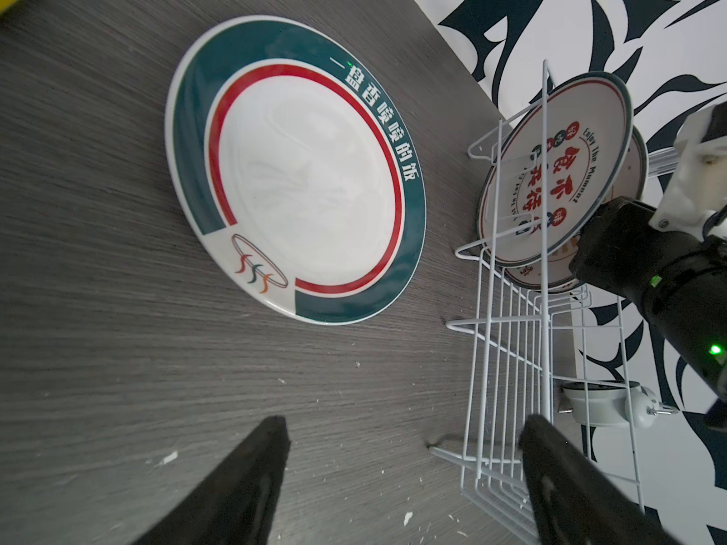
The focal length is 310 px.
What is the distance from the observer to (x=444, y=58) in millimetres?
399

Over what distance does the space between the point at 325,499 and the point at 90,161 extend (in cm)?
22.6

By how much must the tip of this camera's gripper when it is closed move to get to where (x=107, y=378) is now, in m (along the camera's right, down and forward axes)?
(-0.125, -0.003, 0.057)

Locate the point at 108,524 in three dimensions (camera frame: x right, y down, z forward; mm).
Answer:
(-108, 101, 148)

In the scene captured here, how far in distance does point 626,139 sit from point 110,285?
0.344 m

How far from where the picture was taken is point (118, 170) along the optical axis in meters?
0.165

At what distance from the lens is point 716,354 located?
0.135 metres

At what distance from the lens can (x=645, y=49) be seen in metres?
0.411

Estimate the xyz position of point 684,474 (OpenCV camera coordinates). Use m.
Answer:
(0.579, 0.343, 0.495)

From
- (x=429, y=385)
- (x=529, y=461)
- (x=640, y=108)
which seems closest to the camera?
(x=529, y=461)

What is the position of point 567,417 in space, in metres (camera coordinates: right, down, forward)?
(0.369, 0.244, 0.515)

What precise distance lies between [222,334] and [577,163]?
0.332 metres

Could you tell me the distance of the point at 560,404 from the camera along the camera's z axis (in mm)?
497

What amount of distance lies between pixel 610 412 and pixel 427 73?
1.763 ft

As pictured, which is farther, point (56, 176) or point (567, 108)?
point (567, 108)

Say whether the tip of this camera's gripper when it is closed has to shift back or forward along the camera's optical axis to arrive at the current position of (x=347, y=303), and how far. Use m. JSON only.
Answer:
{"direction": "forward", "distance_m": 0.129}

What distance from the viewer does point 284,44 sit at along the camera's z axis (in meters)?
0.215

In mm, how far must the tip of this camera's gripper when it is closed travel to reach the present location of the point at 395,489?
200

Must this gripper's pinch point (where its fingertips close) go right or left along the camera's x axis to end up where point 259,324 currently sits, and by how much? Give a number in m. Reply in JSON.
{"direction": "left", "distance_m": 0.075}

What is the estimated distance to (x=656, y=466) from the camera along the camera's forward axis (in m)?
0.523

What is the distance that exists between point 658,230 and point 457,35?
0.397 m

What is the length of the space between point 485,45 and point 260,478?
56.7cm

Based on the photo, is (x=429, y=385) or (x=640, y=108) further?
(x=640, y=108)

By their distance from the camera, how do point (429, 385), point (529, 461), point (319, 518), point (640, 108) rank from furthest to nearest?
point (640, 108) → point (429, 385) → point (319, 518) → point (529, 461)

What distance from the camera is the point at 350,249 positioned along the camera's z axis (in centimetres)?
24.4

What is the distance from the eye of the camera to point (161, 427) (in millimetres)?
163

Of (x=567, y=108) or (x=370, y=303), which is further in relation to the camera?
(x=567, y=108)
